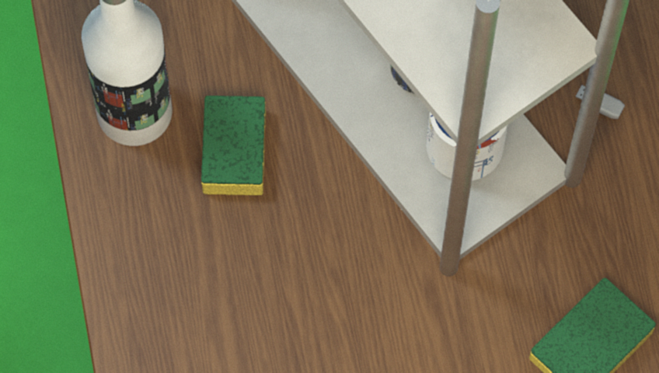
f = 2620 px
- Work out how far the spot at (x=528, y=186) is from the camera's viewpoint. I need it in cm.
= 260
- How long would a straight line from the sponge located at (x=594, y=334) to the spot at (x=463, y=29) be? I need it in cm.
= 37
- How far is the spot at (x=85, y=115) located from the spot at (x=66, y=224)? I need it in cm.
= 86
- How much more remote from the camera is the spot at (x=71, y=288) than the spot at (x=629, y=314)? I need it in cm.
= 92
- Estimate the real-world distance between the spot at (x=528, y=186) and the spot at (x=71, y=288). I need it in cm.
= 102
